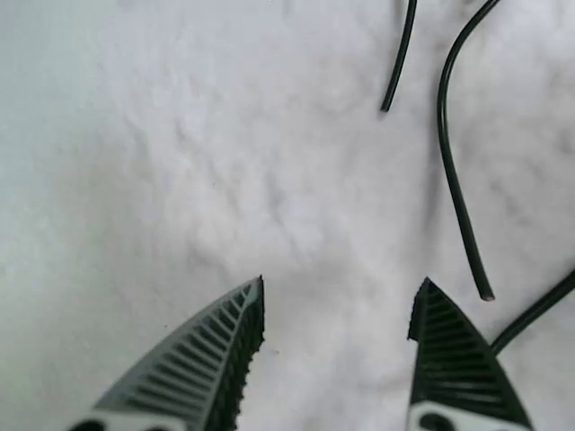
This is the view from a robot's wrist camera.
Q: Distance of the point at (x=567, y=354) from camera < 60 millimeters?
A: No.
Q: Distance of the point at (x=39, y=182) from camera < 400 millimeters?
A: Yes.
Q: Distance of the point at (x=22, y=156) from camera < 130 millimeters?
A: No.
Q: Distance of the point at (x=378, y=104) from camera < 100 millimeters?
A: No.
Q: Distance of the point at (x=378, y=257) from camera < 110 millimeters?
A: No.
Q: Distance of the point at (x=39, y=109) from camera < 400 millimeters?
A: Yes.
